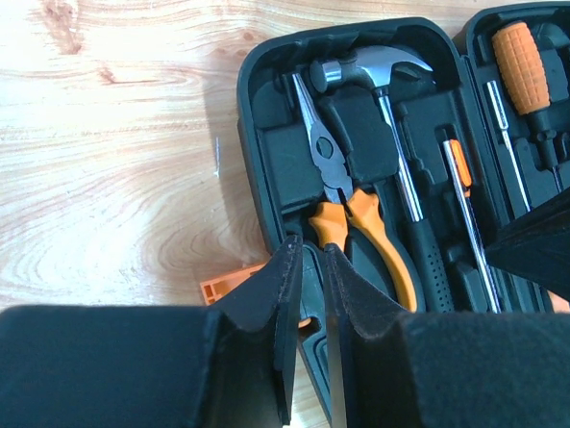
Operator: Which way, left or right, is the wrong direction to pan the camera to centre the black tool case at x=440, y=106?
A) left
B) right
Robot: A
Operator: Which way, left or right in the camera's view, would the fat orange-handled driver at x=520, y=63 move if kicked on the side turned away from the pliers at x=353, y=205?
A) left
B) right
Robot: A
Operator: After rotating the image 180 degrees, would the fat orange-handled driver at x=520, y=63 be shown lower than the pliers at x=353, y=205?
A) yes
B) no
Robot: A
Operator: If this photo were printed and then turned round through a full circle, which side would the black tool case at x=440, y=106 be on, left or right?
A) left
B) right
Robot: B
Operator: Laying a cloth over one half of the frame, right or left, which half leaves the fat orange-handled driver at x=520, y=63 covered?
A) right
B) left
Robot: A
